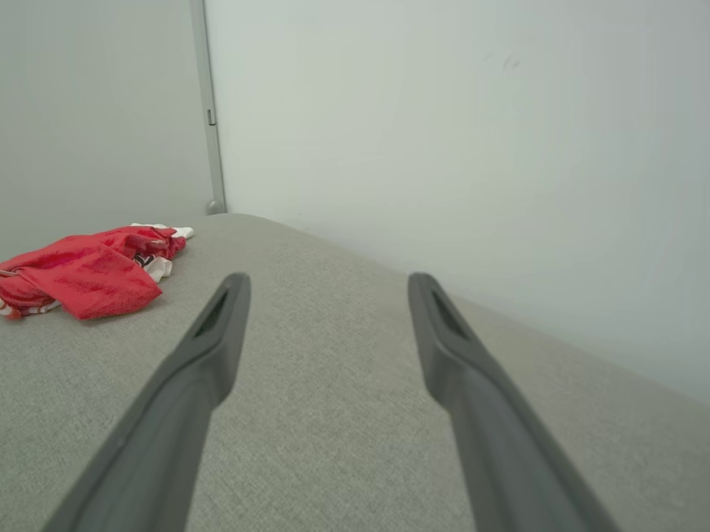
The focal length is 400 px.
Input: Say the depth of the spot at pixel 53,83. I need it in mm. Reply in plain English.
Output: The spot at pixel 53,83 sits 652mm from the camera.
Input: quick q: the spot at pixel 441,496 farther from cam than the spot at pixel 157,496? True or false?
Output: true
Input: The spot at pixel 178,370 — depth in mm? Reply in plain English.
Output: By my estimate, the spot at pixel 178,370 is 77mm from the camera.
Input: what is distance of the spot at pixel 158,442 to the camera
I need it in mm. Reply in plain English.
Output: By my estimate, the spot at pixel 158,442 is 64mm from the camera.
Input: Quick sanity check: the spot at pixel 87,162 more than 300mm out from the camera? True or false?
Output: true
